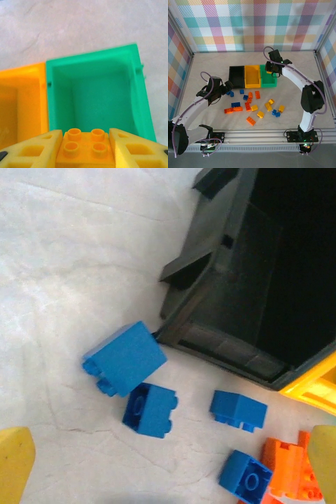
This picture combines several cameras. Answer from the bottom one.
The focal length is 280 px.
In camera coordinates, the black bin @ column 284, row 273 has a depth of 10.1 inches.
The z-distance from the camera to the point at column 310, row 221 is 9.9 inches.
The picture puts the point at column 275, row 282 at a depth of 10.3 inches.
